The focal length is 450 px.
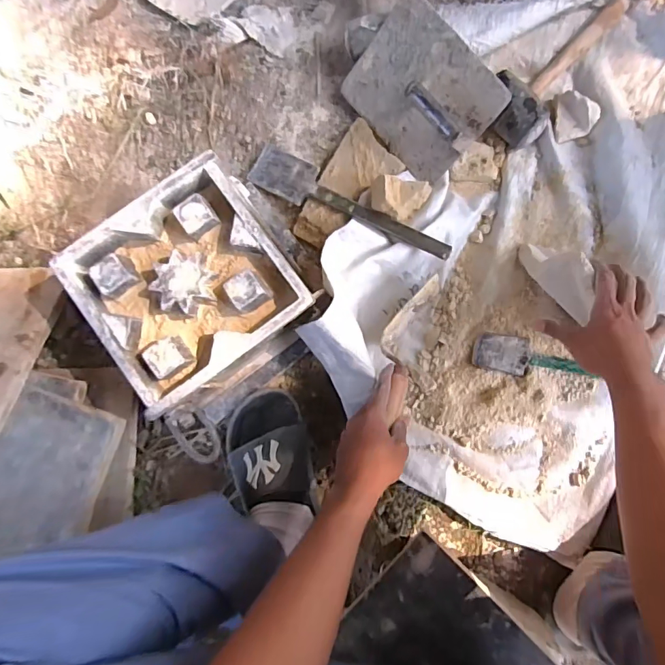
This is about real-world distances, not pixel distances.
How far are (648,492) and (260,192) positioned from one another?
0.616 m

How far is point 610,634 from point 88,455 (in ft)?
2.175

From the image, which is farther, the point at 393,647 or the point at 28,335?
the point at 28,335

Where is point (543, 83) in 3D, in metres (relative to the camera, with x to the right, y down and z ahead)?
(0.316, -0.370, 0.620)

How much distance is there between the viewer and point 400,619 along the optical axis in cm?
48.3

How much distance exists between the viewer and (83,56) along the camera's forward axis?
2.588 ft

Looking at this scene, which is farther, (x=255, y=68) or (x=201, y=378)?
(x=255, y=68)

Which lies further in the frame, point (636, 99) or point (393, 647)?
point (636, 99)

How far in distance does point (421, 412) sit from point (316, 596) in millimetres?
289

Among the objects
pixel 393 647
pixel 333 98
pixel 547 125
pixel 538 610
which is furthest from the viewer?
pixel 333 98

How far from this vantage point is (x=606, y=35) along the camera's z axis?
0.634 m

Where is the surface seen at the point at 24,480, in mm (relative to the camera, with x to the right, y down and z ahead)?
(-383, 190, 650)

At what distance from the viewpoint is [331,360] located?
59.0 cm

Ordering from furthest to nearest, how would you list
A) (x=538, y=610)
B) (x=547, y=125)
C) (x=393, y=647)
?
(x=547, y=125)
(x=538, y=610)
(x=393, y=647)

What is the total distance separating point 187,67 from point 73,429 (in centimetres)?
54.7

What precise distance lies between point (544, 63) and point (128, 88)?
2.092ft

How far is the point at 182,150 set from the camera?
28.96 inches

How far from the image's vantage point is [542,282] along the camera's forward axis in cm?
57.4

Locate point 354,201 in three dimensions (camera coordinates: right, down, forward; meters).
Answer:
(0.037, -0.185, 0.636)

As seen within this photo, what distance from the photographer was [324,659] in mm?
368

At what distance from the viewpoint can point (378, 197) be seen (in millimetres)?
617

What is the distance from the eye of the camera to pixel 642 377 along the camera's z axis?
0.403 m

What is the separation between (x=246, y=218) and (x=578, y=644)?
657 millimetres
